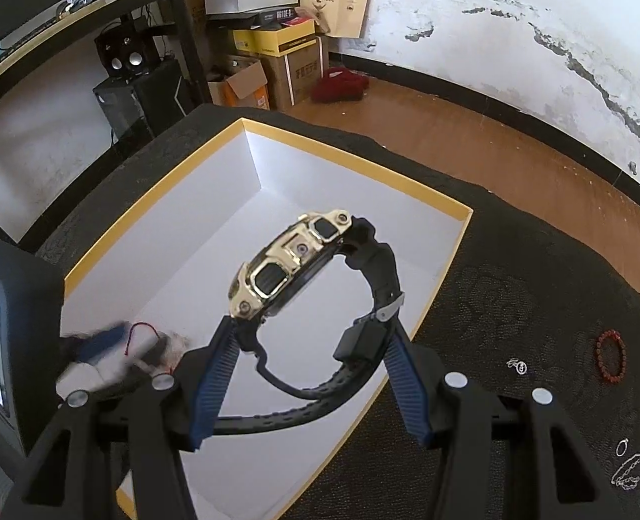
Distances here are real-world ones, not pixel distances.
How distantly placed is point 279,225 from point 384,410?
0.221 meters

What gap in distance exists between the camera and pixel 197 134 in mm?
460

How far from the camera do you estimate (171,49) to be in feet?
3.089

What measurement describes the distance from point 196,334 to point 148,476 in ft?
0.819

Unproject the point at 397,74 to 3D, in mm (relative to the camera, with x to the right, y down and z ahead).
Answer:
(401, -933, 1318)

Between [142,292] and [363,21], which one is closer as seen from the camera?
[142,292]

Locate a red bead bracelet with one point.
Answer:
(610, 356)

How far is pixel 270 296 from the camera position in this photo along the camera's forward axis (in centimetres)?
9.4

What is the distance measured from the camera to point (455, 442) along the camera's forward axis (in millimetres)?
55

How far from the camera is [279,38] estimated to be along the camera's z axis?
0.936 m

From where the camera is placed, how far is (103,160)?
105.9cm

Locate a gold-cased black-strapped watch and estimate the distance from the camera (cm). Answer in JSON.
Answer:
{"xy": [294, 263], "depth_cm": 9.6}

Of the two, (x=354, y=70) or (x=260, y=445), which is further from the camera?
(x=354, y=70)

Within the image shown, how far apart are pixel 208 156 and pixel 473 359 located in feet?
1.046

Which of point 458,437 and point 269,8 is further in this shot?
point 269,8

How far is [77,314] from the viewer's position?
21.4cm

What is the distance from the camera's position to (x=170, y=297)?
11.74 inches

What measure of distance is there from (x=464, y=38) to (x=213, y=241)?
1.377 meters

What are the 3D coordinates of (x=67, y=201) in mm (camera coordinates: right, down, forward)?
(-1107, -245, 991)
